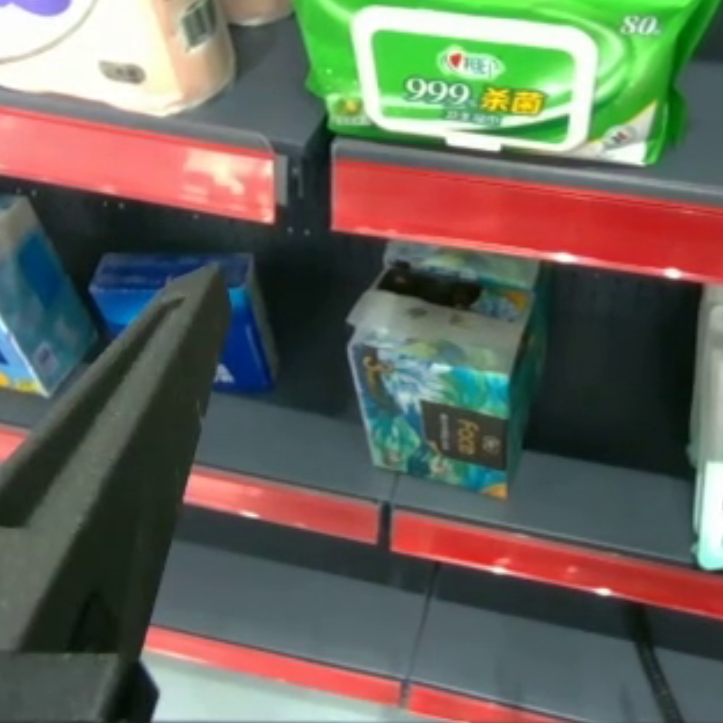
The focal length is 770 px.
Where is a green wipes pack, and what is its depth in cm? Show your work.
Location: (504, 33)
Edge pixels: (299, 22), (693, 47)
Size in the image = sqrt((693 - 299)^2 + (47 - 22)^2) = 395 px
Physical size: about 18.6 cm
Distance from the camera = focal length * physical size / size in the image = 770 * 18.6 / 395 = 36.3 cm
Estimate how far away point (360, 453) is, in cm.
72.2
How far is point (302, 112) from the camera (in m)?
0.428
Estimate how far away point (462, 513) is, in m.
0.686
